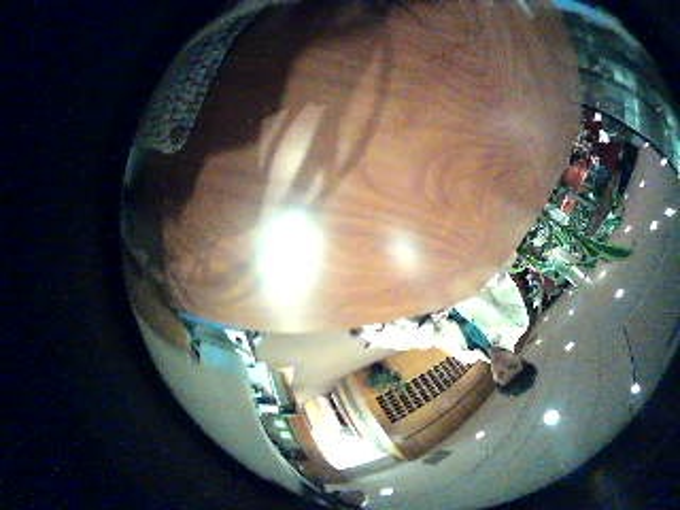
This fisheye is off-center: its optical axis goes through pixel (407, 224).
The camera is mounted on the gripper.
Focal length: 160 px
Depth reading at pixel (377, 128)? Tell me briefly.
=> It's about 63mm away.
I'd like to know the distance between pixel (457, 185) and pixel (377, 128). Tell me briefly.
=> Roughly 70mm in a straight line.
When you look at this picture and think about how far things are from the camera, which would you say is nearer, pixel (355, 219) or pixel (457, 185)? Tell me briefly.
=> Pixel (355, 219), it seems.
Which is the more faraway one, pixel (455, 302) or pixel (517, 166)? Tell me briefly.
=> Pixel (455, 302) is more distant.
